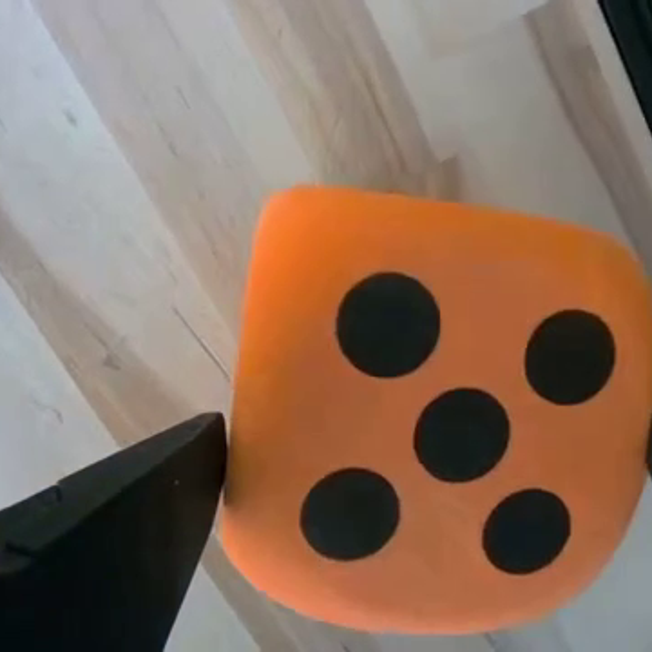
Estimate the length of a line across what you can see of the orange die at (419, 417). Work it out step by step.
Physical size ≈ 7.2 cm
Endpoints: (235, 394), (645, 446)
Size in the image = sqrt((645 - 235)^2 + (446 - 394)^2) = 413 px
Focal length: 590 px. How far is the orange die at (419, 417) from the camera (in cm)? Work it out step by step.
Distance = focal length * physical size / size in the image = 590 * 7.2 / 413 = 10.3 cm
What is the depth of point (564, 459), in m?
0.10
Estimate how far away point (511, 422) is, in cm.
10.0
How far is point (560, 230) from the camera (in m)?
0.10
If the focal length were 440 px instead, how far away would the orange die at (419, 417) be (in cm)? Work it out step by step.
Distance = focal length * physical size / size in the image = 440 * 7.2 / 413 = 7.7 cm
